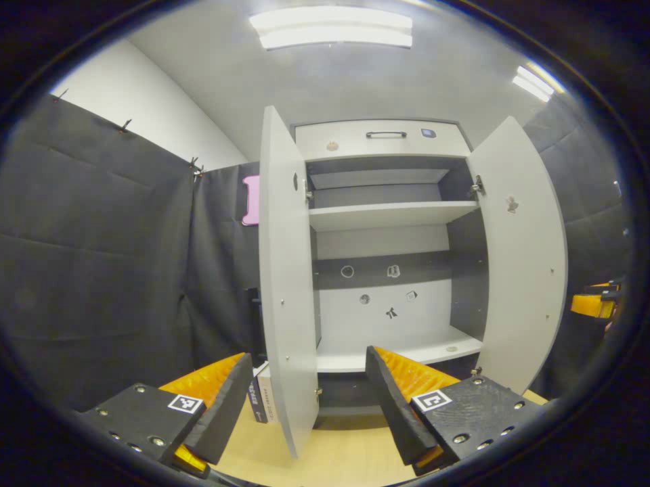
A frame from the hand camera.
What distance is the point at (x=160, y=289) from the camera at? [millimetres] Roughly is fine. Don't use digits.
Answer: seven hundred seventy-four millimetres
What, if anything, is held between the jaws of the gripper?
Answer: The gripper is not holding anything.
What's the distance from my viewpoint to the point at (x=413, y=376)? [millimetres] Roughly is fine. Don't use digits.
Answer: ninety-five millimetres
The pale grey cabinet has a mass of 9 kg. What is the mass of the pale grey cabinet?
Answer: The mass of the pale grey cabinet is 9 kg.
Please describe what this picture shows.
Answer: The picture shows a fisheye view of a pale grey cabinet with two open doors on a light wooden surface, with dark curtains around it and black and orange gripper jaws in the foreground.
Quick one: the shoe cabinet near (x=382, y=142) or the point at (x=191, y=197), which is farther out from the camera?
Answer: the point at (x=191, y=197)
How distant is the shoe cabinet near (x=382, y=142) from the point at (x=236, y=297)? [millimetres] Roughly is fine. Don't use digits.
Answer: eight hundred seventy-one millimetres
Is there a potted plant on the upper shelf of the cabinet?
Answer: No, there is no potted plant on the upper shelf.
